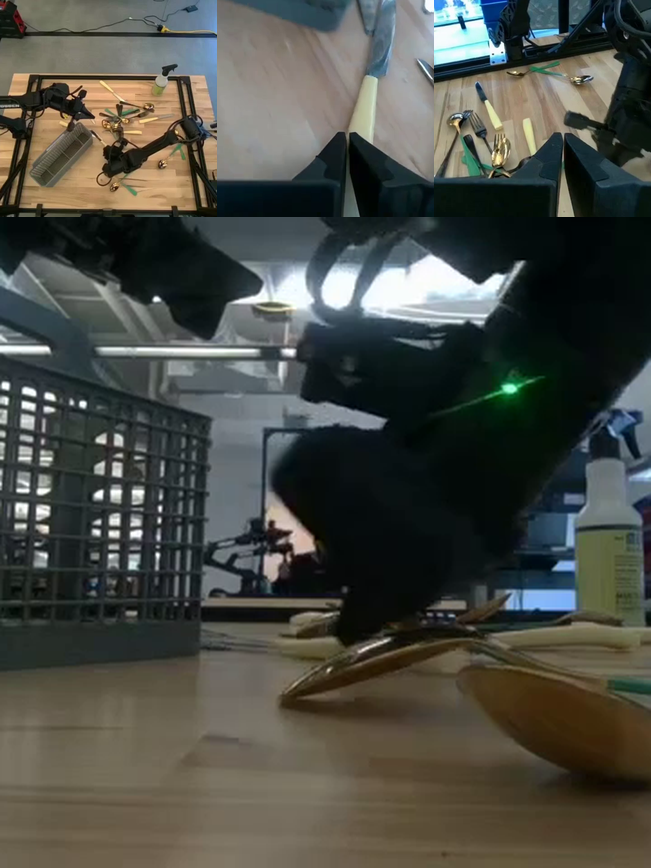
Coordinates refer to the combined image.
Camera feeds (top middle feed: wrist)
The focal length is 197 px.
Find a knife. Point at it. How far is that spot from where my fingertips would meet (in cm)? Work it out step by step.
Where the fingertips would meet: pixel (348, 141), depth ≈ 10.9 cm
Knife: pixel (369, 103), depth ≈ 12.6 cm
Ahead = object depth - fingertip depth = 12.6 - 10.9 = 1.7 cm
Right of the fingertips ≈ 1.6 cm
Down from the fingertips ≈ -2.2 cm
Total distance = √(ahead² + right² + down²) = √(1.7² + 1.6² + (-2.2)²) = 3.2 cm
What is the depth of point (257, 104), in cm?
11.2
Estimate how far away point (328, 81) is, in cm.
12.8
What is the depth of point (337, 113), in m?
0.122
